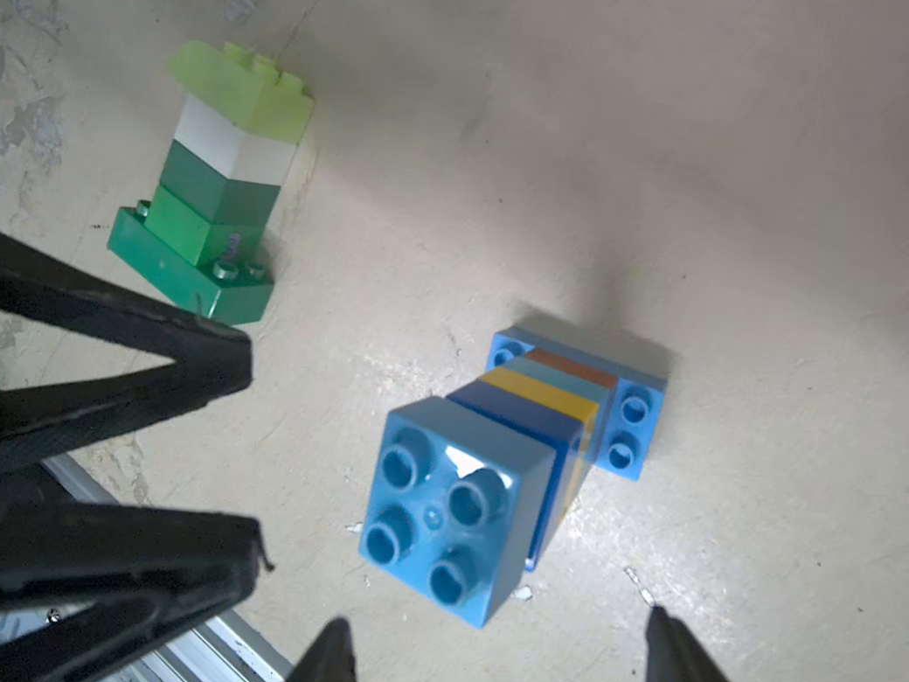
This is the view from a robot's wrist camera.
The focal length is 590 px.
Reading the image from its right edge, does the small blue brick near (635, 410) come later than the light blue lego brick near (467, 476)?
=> No.
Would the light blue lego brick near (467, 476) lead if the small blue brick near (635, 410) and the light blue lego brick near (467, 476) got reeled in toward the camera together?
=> Yes.
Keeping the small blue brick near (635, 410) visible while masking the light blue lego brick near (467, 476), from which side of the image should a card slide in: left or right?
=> Left.
